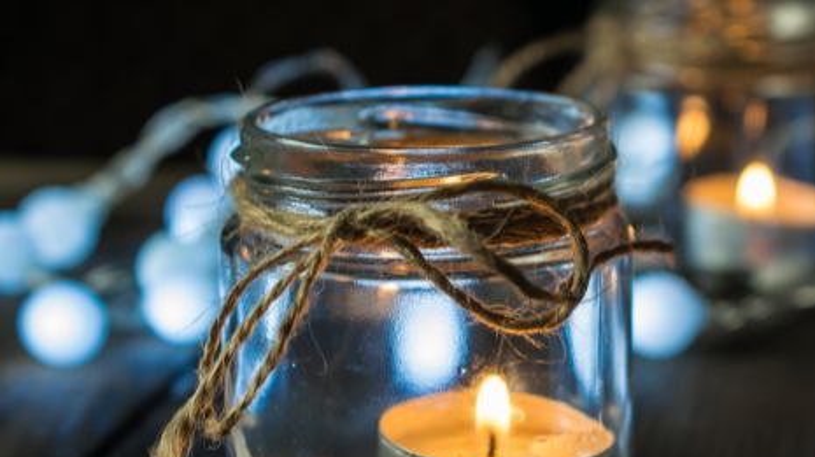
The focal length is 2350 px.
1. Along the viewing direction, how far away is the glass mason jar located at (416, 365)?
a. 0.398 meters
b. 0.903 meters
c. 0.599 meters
a
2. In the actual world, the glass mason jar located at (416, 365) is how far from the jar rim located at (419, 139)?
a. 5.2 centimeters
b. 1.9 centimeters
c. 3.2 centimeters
a
